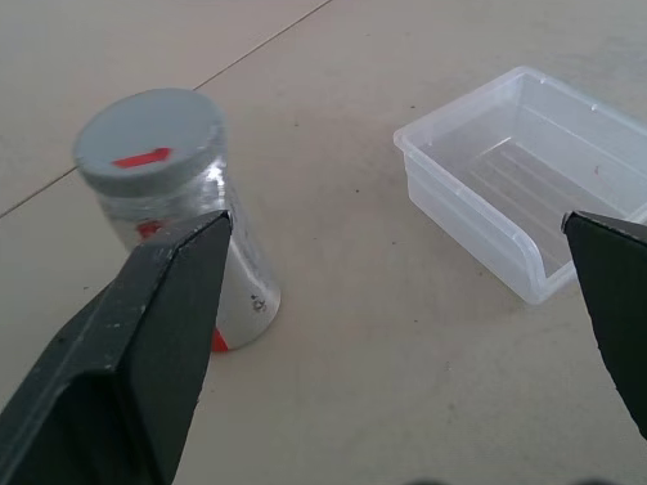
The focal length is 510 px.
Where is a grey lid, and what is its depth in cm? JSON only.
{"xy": [147, 144], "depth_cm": 16.1}
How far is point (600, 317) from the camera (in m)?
0.090
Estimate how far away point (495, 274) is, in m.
0.236
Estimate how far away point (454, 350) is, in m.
0.215
